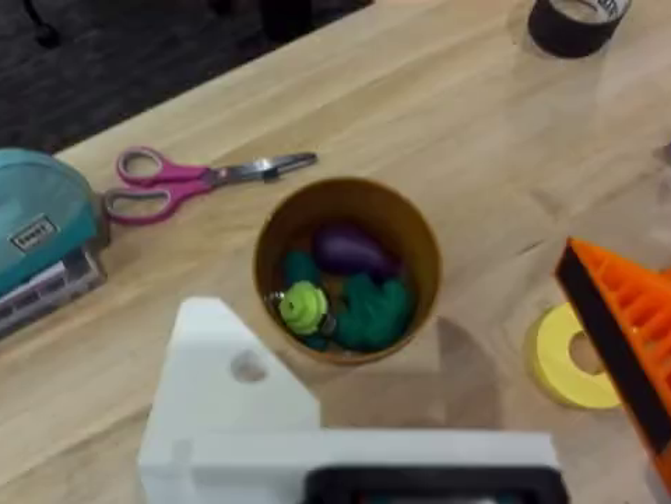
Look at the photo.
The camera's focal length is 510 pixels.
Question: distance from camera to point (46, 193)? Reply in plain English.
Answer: The estimated depth of point (46, 193) from the camera is 40.2 cm.

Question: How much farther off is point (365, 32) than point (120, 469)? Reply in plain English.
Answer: Relative to the camera, point (365, 32) is deeper than point (120, 469) by 20.5 cm.

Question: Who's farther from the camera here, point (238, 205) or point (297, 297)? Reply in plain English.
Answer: Checking point (238, 205) against point (297, 297), the farther from the camera turns out to be point (238, 205).

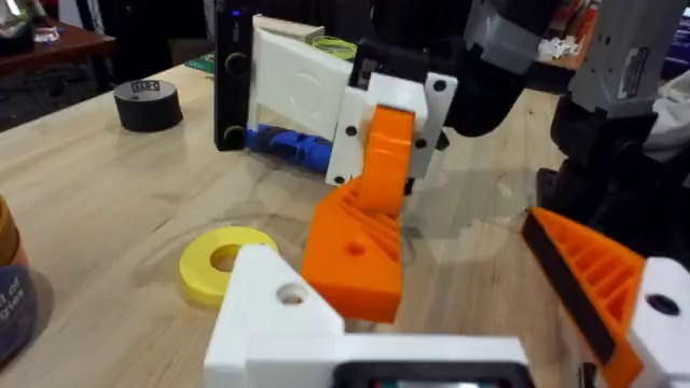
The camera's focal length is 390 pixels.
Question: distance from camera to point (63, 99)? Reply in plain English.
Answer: The estimated depth of point (63, 99) from the camera is 255.6 cm.

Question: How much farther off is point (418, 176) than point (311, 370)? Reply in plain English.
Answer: Relative to the camera, point (418, 176) is deeper than point (311, 370) by 17.5 cm.

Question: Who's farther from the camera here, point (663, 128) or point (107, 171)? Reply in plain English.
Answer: Checking point (663, 128) against point (107, 171), the farther from the camera turns out to be point (107, 171).

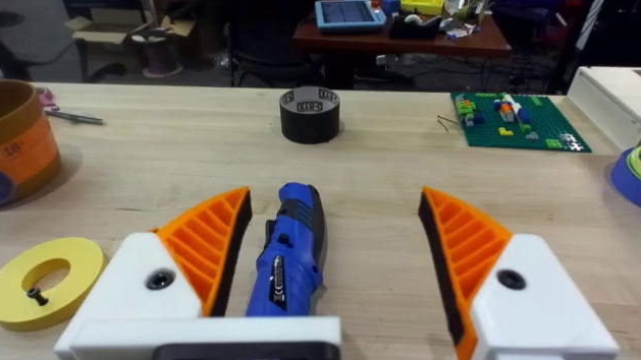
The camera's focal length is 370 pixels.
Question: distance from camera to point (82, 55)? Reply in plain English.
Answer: The estimated depth of point (82, 55) from the camera is 275.2 cm.

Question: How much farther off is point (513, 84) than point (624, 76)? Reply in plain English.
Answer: Relative to the camera, point (513, 84) is deeper than point (624, 76) by 209.2 cm.

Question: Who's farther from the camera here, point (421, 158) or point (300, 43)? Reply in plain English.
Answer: Checking point (421, 158) against point (300, 43), the farther from the camera turns out to be point (300, 43).

